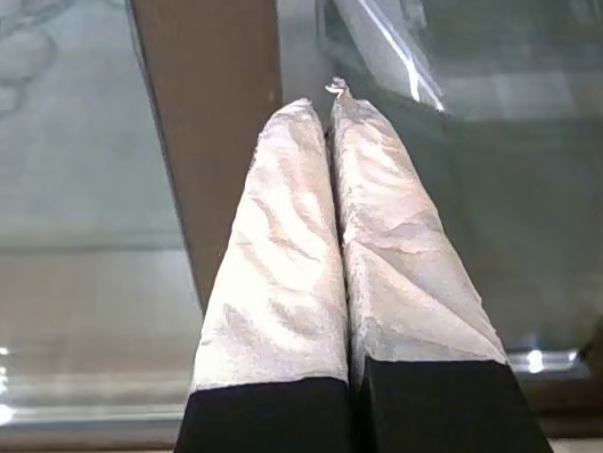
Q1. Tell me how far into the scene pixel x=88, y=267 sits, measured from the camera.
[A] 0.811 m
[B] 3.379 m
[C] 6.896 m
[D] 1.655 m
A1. [A] 0.811 m

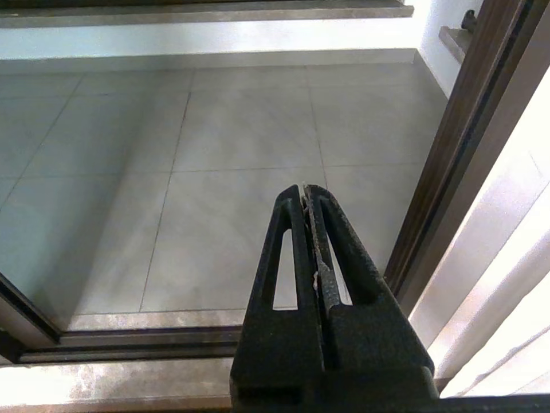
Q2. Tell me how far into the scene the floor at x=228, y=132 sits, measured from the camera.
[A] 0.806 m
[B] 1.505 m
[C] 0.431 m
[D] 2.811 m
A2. [B] 1.505 m

